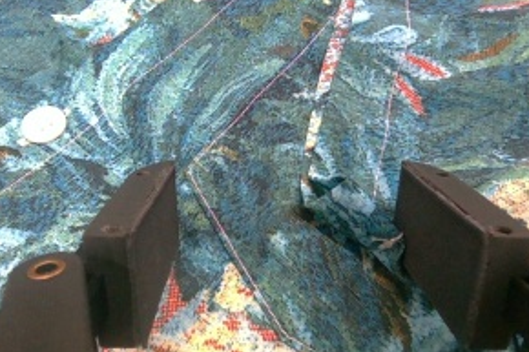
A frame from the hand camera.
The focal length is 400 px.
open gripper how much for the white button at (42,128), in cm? 2 cm
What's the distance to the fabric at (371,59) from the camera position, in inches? 6 in
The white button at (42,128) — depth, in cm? 15 cm
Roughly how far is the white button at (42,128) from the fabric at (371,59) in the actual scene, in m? 0.13 m
